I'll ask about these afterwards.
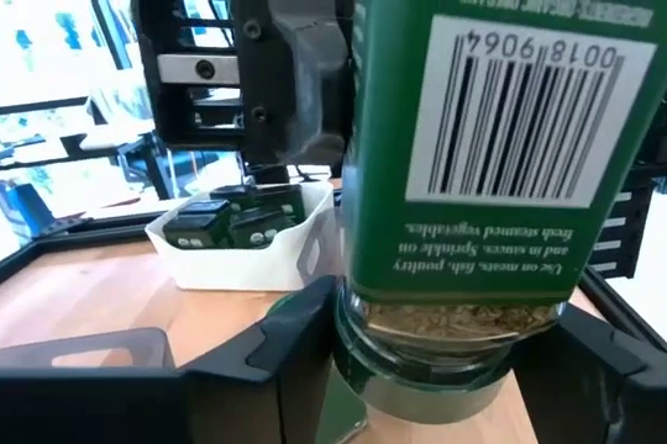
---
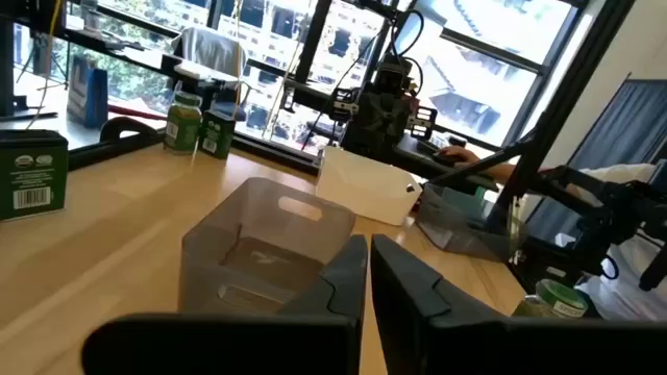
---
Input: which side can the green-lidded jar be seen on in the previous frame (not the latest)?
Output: left
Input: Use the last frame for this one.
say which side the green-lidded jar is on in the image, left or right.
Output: left
